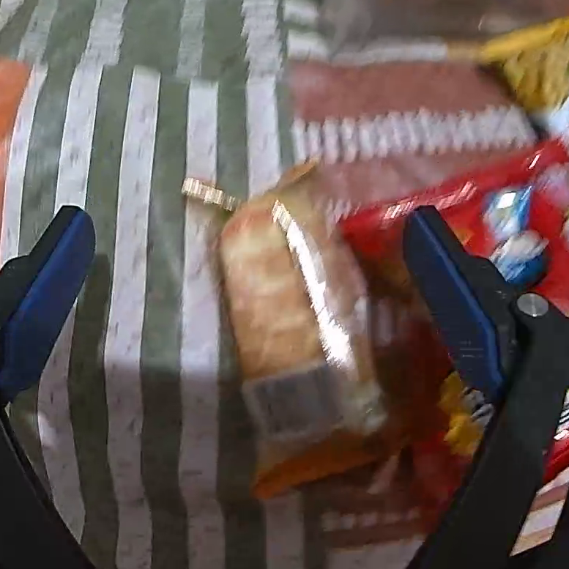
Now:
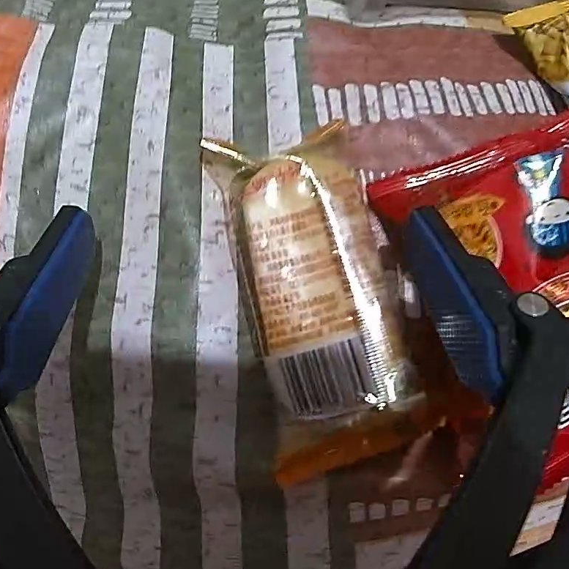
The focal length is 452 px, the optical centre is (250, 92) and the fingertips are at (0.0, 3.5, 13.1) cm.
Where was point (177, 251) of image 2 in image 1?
[163, 284]
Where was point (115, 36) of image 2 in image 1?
[104, 78]
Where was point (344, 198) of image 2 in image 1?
[316, 235]
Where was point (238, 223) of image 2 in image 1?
[216, 261]
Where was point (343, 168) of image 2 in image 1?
[319, 204]
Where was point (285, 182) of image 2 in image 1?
[259, 224]
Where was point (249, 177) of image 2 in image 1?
[227, 218]
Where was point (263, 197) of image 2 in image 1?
[239, 237]
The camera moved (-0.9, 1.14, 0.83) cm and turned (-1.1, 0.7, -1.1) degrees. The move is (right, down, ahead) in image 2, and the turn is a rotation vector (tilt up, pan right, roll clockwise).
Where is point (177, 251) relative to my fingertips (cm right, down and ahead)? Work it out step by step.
Match in image 1: (163, 284)
Lens distortion: too large to triangulate
Depth ≈ 12.6 cm
Right of the camera ≈ -2.2 cm
Down from the camera ≈ 4.7 cm
From the fingertips = (right, down, depth) - fingertips = (-2.2, 4.7, 12.6) - (0.0, 3.5, 13.1) = (-2.2, 1.2, -0.5) cm
Is that point where the fingertips would close? maybe
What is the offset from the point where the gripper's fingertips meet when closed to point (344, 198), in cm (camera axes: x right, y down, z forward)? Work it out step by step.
Match in image 1: (316, 235)
Lens distortion: small
With the camera's turn undone = (316, 235) rotated by (1.1, -0.7, 1.1) degrees = (307, 226)
Parallax in x = 307 - 344 = -37 px
Pixels from centre = 307 - 250 = 57 px
Depth = (focal length · move right - pixels from centre · move ahead) / parallax = (452 · (-0.9) - 57 · 0.83) / (-37) = (-406.8 - 47.31) / (-37) = -454.11 / (-37) = 12.3 cm
Right of the camera = (x - centre x) · depth / focal length = (344 - 250) · 12.3 / 452 = 2.6 cm
Down from the camera = (y - centre y) · depth / focal length = (198 - 92) · 12.3 / 452 = 2.9 cm
From the fingertips = (right, down, depth) - fingertips = (2.6, 2.9, 12.3) - (0.0, 3.5, 13.1) = (2.6, -0.6, -0.8) cm
Is that point where the fingertips would close? maybe
